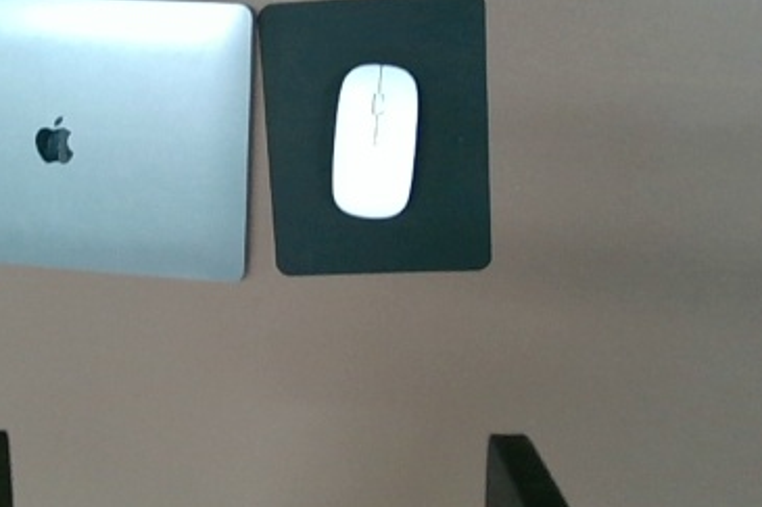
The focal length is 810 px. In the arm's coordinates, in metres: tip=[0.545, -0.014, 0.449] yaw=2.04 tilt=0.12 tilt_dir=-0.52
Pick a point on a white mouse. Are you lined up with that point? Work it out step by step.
White mouse: at (378, 97)
Spot straight below the gripper: (347, 160)
Gap right in the picture ≈ 0.024 m
Gap up in the picture ≈ 0.046 m
Picture right, in the arm's axes = (cos(yaw), sin(yaw)) = (cos(2.04), sin(2.04)) = (-0.452, 0.892)
Picture up, in the arm's axes = (-sin(yaw), cos(yaw)) = (-0.892, -0.452)
Move = gap right · picture right + gap up · picture up = 0.024 · (-0.452, 0.892) + 0.046 · (-0.892, -0.452) = (-0.052, 0.001) m
New position = tip + move = (0.545, -0.014) + (-0.052, 0.001) = (0.493, -0.013) m
Length of the move = √((-0.052)² + 0.001²) = 0.052 m
Lined up (within 0.02 m)? 0.052 ≥ 0.02, so no
